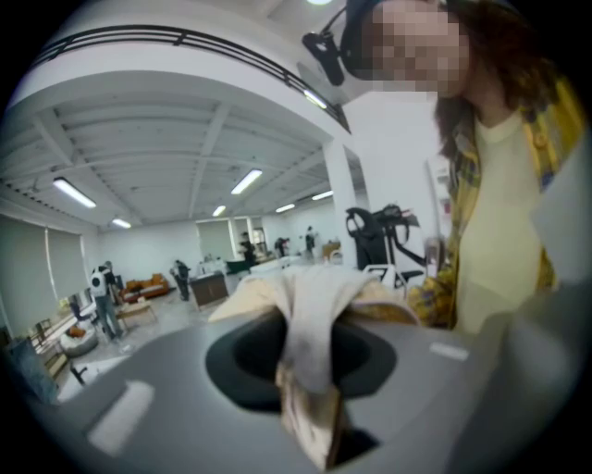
What's the distance from my viewpoint to pixel x=222, y=285? Use meters.
2.94

Estimate how far from the lens pixel x=202, y=124 is. Use meters.
1.20

Pixel x=231, y=172 is less than 6.5m from camera, true? Write 1 for yes and 0 for no.
1

Check if pixel x=217, y=297 is closer to camera than pixel x=413, y=228. Write 1 for yes and 0 for no.
0

Depth of pixel x=249, y=138 from the viewer? Use meters.
1.75

Depth reading at pixel x=392, y=145? Use meters.
1.80

